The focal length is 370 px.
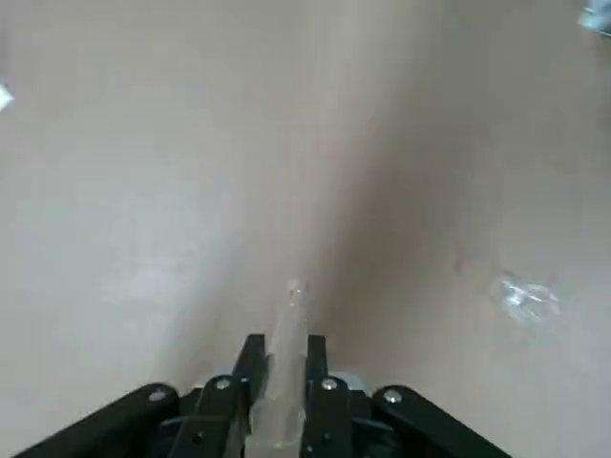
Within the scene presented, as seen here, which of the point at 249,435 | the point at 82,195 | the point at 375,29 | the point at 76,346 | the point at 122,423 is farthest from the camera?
the point at 76,346

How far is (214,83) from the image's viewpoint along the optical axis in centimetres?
43.9

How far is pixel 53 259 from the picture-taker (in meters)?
0.48

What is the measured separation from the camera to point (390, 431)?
9.7cm

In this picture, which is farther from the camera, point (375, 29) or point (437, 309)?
point (437, 309)

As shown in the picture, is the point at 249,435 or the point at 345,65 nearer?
the point at 249,435

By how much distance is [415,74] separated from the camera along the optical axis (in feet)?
1.42

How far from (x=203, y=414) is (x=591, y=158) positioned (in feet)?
1.72

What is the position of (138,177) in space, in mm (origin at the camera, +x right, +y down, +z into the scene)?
(-209, -70, 459)

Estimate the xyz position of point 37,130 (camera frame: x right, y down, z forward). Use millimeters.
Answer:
(-332, -129, 453)

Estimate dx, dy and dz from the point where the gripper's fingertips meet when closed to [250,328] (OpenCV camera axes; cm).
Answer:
(-6.6, 7.4, 33.1)

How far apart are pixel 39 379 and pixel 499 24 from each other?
74.2 cm

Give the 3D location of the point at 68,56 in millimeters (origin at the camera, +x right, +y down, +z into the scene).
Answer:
(-285, -212, 438)

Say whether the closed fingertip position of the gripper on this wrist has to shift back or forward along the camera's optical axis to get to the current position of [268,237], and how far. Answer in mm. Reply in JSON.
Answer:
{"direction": "forward", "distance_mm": 310}

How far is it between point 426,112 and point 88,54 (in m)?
0.41

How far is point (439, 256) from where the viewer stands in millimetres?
465

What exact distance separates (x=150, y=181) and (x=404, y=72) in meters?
0.33

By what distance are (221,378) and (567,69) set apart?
0.51 metres

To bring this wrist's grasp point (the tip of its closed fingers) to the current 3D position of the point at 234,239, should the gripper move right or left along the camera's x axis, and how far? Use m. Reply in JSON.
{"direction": "left", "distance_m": 0.084}

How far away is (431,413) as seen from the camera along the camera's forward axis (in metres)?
0.09

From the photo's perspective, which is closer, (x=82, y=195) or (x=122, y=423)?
(x=122, y=423)

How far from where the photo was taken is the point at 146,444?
9.9 centimetres

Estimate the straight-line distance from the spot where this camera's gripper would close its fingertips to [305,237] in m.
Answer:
0.31

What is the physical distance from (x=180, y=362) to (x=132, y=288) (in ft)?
0.39

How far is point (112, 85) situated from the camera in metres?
0.44

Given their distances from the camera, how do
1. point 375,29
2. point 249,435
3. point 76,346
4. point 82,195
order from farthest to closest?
point 76,346, point 82,195, point 375,29, point 249,435

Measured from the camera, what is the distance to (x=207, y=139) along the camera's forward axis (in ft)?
1.47
